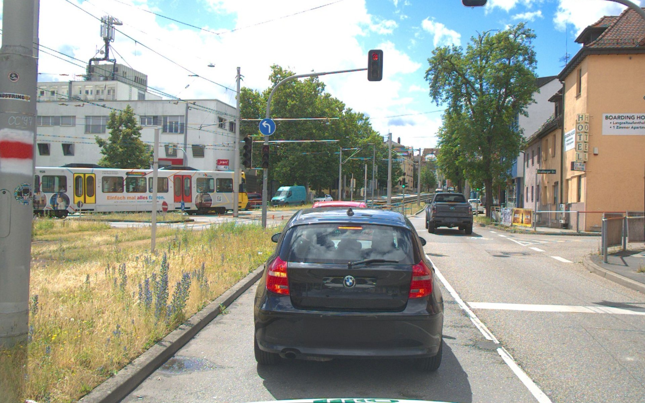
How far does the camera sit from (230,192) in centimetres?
4524

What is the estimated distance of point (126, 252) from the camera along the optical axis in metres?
13.5

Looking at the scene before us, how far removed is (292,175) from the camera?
78.8 metres

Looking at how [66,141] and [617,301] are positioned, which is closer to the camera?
[617,301]

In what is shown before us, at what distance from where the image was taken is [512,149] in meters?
36.0

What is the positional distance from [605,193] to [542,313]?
71.2 ft

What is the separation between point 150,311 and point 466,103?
39.9 m

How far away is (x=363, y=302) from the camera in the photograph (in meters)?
4.32

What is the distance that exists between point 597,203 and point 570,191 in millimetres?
3728

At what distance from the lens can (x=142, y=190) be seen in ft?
141

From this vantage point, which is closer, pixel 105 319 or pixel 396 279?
pixel 396 279

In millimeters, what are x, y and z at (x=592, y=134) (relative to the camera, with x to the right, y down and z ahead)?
(13018, -3004, 26632)

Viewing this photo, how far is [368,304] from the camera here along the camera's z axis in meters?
4.28

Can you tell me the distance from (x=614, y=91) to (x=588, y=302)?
21567mm

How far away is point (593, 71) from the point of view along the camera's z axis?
26.7 m

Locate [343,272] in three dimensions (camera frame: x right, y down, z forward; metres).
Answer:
(0.12, 0.56, 4.26)

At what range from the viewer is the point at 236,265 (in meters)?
10.6

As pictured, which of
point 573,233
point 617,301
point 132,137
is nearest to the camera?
point 617,301

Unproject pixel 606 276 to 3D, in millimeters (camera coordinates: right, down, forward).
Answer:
(5771, 1551, 11228)

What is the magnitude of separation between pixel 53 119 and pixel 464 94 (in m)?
58.1

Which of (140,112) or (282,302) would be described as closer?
(282,302)

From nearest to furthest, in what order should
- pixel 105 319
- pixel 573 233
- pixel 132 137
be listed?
pixel 105 319
pixel 573 233
pixel 132 137

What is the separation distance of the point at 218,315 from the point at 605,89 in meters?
25.5
